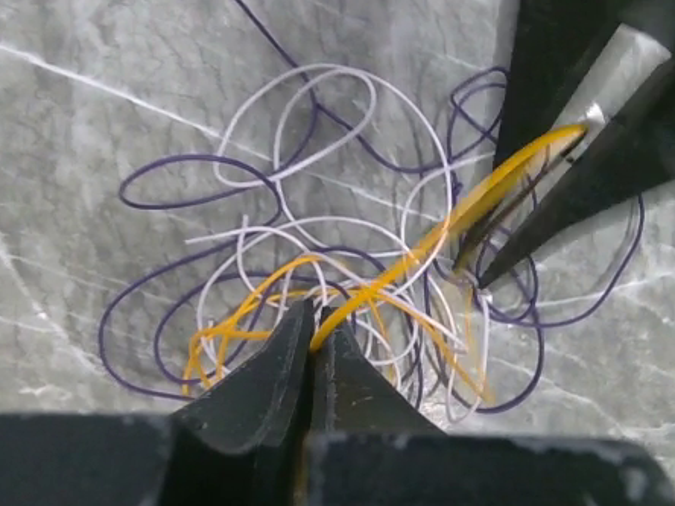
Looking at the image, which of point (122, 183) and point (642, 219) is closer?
point (122, 183)

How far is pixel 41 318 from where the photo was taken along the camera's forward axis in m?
0.246

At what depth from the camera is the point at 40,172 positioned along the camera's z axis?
0.815 feet

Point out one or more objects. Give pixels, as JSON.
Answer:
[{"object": "yellow-orange wire", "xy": [469, 219]}]

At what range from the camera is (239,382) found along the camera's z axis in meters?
0.095

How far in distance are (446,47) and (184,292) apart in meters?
0.165

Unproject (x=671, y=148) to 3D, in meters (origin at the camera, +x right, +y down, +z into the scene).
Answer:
(0.059, -0.018, 0.103)

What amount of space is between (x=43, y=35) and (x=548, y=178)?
223mm

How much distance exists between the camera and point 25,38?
24.9cm

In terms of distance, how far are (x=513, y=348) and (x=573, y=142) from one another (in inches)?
7.06

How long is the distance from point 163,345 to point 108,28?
0.138 m

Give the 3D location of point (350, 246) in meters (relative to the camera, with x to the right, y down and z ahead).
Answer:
(0.006, -0.003, 0.268)

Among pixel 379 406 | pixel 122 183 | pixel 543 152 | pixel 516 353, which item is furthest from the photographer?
pixel 516 353

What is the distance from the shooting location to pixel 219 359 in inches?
10.13

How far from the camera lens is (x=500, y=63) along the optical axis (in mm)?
283

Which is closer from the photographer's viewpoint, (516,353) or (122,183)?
(122,183)

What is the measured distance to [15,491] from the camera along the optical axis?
1.26 inches

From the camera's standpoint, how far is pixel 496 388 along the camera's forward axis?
0.909ft
